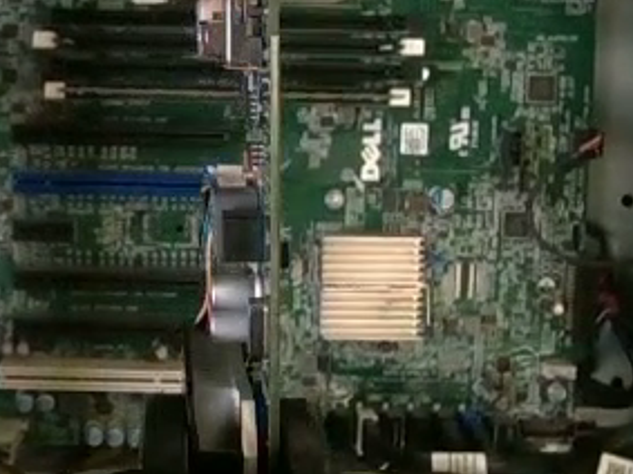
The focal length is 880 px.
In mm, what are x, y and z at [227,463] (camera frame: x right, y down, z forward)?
(-13, 33, 131)

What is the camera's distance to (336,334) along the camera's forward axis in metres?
0.382

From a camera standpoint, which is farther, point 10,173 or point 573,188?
point 573,188

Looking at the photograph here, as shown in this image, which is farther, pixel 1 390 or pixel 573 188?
pixel 573 188

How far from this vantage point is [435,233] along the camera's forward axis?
1.270ft

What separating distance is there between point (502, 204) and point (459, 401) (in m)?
0.086

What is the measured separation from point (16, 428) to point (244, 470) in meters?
0.264

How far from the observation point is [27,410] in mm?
365

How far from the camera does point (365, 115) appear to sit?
374mm

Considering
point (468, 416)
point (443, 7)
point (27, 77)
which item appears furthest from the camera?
point (468, 416)

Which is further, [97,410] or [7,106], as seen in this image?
[97,410]

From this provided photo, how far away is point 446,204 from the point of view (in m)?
0.378

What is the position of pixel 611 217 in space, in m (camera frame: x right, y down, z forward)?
(0.127, -0.009, 0.412)

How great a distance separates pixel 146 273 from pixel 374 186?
0.337 feet

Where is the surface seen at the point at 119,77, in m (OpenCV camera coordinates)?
(-0.081, -0.066, 0.352)

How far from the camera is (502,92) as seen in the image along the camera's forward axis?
1.251 ft

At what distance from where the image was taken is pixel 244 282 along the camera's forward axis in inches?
5.73

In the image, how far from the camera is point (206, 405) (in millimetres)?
138

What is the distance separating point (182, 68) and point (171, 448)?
0.821ft

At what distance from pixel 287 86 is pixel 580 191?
0.433ft

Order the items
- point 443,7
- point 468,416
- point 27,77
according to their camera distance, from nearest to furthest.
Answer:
point 27,77 < point 443,7 < point 468,416

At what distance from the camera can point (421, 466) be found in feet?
1.160

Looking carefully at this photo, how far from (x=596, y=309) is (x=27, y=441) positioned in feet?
0.820
